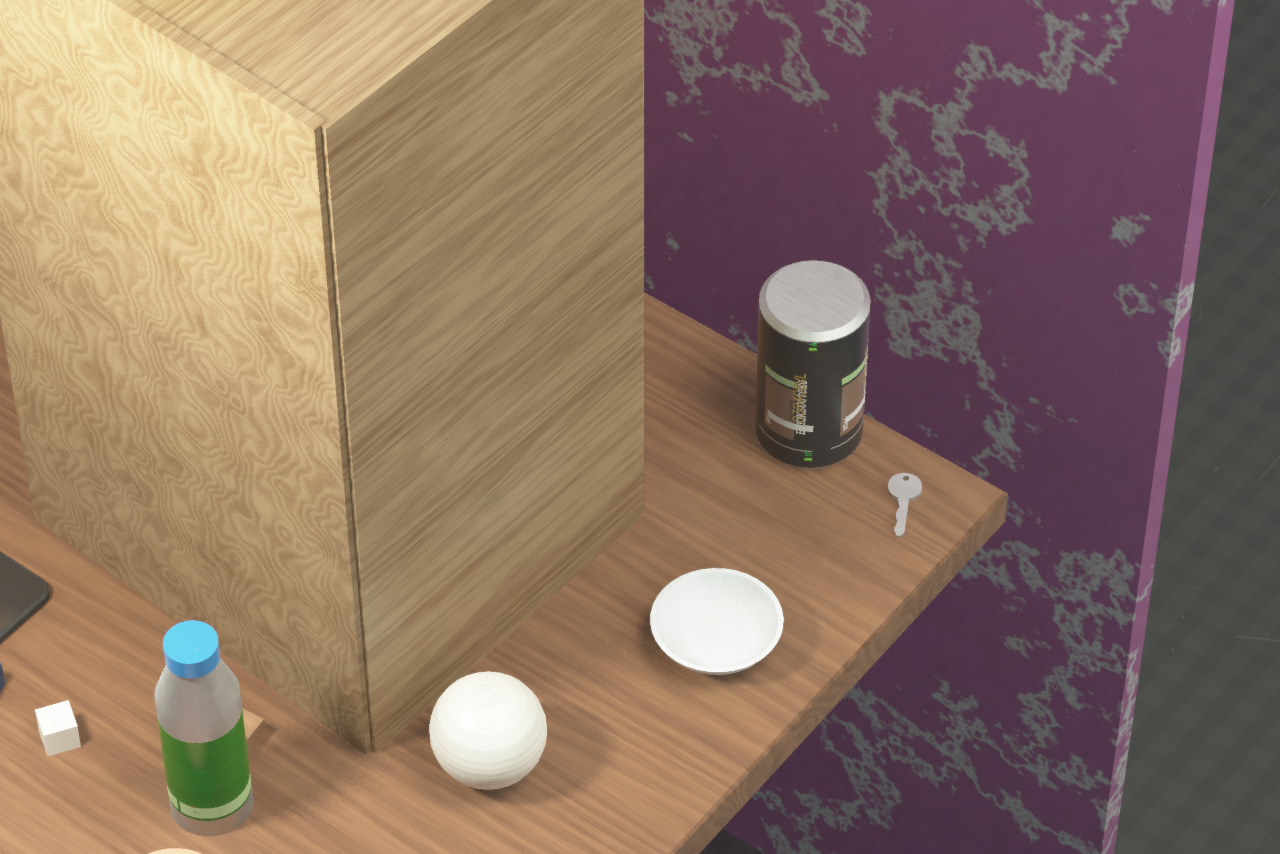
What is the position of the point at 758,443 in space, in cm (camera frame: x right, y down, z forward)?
(7.2, 1.0, 257.5)

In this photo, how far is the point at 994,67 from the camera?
258.2cm

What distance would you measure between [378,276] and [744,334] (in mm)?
802

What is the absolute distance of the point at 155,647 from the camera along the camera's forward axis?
8.106ft

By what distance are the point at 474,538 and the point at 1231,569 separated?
1312 millimetres

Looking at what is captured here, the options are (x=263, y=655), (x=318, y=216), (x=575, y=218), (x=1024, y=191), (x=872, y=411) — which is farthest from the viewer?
(x=872, y=411)

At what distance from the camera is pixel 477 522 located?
2.373m

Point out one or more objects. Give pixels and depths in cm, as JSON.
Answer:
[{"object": "bowl", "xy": [716, 620], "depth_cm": 247.8}, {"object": "block", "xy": [57, 728], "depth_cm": 240.6}]

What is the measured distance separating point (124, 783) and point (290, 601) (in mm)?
149

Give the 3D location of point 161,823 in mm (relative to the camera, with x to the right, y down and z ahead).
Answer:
(-271, 225, 2386)

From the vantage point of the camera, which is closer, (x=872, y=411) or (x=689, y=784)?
(x=689, y=784)

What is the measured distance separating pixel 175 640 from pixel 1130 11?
2.218ft

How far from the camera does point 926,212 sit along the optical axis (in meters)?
2.713

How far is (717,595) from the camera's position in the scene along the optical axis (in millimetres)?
2484

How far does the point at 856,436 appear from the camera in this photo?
255.7cm

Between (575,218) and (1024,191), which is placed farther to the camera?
(1024,191)

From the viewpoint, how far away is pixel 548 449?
2.397m

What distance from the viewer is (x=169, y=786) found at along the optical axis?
7.758 ft
